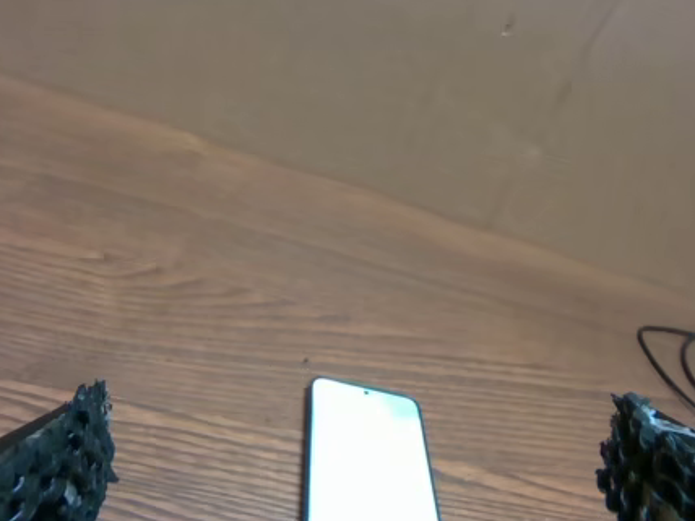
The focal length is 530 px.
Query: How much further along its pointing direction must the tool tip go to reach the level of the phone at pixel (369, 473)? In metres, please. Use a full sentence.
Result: Projected onto the approach axis, the distance from the fingertips to the phone at pixel (369, 473) comes to 0.134 metres.
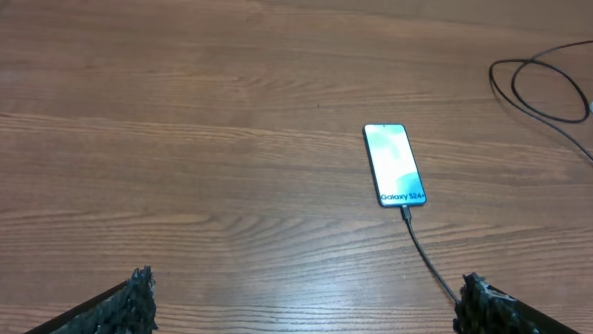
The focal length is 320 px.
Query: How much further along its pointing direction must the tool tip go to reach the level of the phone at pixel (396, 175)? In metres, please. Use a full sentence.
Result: Projected onto the approach axis, the distance from the fingertips to the phone at pixel (396, 175) comes to 0.399 metres.
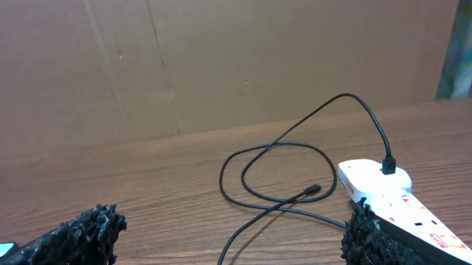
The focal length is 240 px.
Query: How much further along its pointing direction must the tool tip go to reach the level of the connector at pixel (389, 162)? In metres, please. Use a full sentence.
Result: Projected onto the approach axis, the distance from the fingertips to the connector at pixel (389, 162) comes to 0.171 metres.
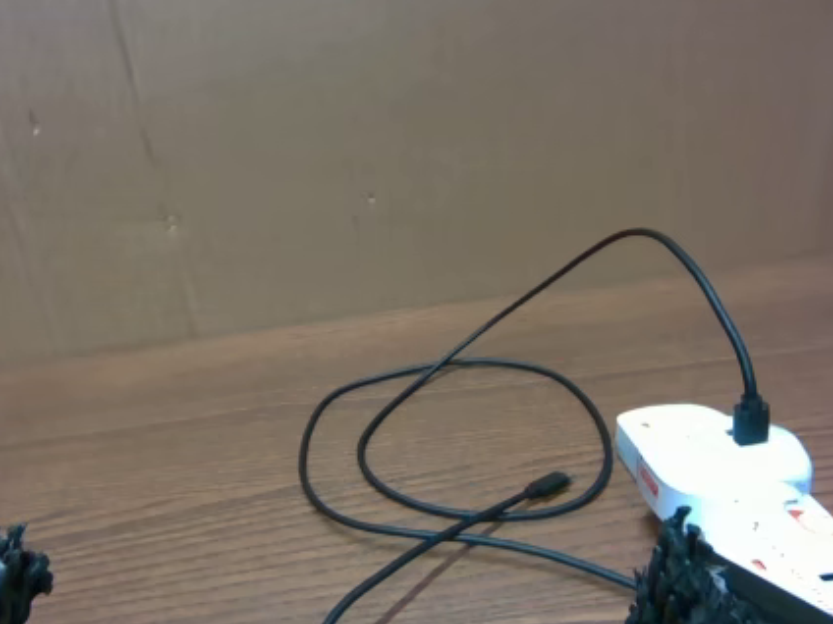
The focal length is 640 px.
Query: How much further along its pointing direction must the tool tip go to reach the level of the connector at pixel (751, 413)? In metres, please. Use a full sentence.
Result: Projected onto the approach axis, the distance from the fingertips to the connector at pixel (751, 413) comes to 0.170 metres.
